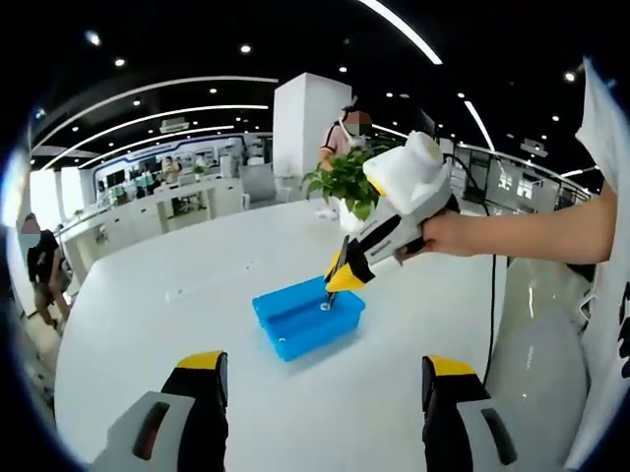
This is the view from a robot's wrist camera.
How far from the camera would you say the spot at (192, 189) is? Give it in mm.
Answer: About 2252 millimeters.
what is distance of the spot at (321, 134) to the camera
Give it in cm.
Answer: About 289.8 centimeters.
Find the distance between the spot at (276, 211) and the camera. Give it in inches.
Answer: About 41.3 inches.
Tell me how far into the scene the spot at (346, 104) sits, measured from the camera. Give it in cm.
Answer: About 292.8 centimeters.
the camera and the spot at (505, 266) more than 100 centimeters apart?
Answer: No.
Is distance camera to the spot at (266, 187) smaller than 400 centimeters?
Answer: Yes.
